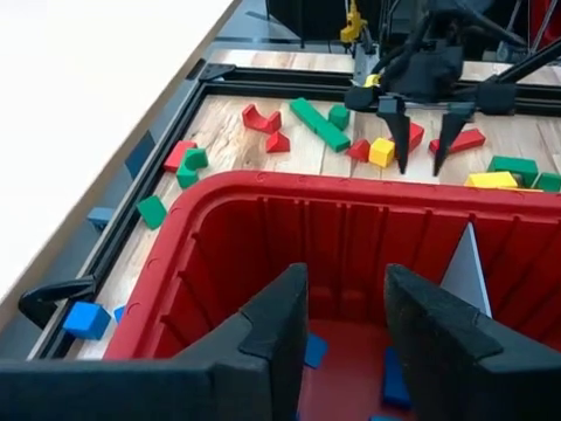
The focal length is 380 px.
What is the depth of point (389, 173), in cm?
58.6
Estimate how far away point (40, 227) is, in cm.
47.1
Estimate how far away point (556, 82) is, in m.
0.744
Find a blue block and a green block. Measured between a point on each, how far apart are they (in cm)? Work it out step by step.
Blue block: pixel (314, 358), depth ≈ 39.4 cm
Green block: pixel (323, 128), depth ≈ 63.3 cm
Difference in the image plane ≈ 29.4 cm
Depth difference = 63.3 − 39.4 = 23.9 cm
Total distance = √(difference in the image plane² + depth difference²) = √(29.4² + 23.9²) = 37.9 cm
